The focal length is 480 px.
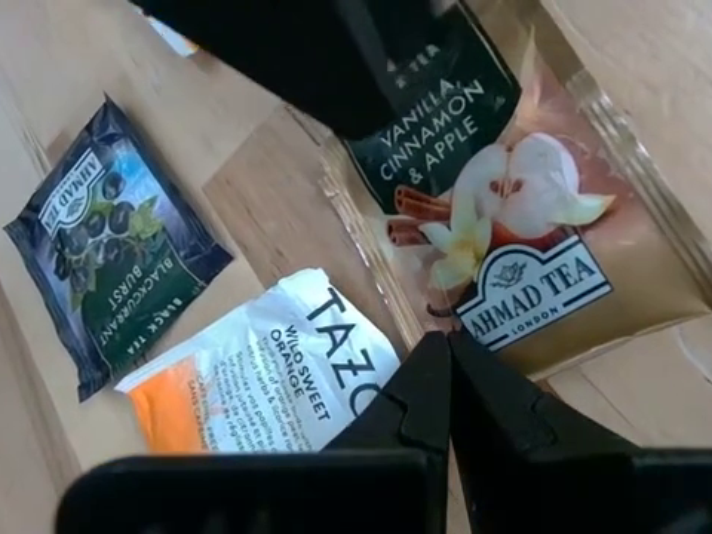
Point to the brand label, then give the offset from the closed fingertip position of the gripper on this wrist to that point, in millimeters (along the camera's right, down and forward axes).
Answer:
(511,303), offset (12, -11, -5)

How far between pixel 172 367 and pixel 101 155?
2.94 inches

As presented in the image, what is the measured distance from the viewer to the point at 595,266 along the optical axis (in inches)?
3.78

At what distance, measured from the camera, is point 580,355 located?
0.319ft

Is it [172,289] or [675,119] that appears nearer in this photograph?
[675,119]

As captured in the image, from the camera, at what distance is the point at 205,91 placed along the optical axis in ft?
0.50

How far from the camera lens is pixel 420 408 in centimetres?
6.8

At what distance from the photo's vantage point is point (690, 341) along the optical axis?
0.293ft

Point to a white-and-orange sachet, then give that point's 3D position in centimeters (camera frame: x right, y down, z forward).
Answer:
(273, 377), at (-2.0, 2.8, 12.3)

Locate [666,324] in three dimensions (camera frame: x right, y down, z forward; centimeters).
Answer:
(6.3, 1.2, 9.1)

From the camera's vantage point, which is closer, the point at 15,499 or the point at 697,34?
the point at 697,34

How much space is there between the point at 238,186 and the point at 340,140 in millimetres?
34

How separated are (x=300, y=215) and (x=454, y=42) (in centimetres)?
5.8

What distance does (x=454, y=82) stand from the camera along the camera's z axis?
0.11 meters

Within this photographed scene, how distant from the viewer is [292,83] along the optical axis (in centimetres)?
7.8

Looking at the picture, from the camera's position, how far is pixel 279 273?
0.13 metres

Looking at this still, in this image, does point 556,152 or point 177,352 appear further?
point 177,352

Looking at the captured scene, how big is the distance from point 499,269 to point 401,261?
0.02 metres

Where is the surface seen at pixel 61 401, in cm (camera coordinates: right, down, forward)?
(-9.5, 4.4, 16.6)
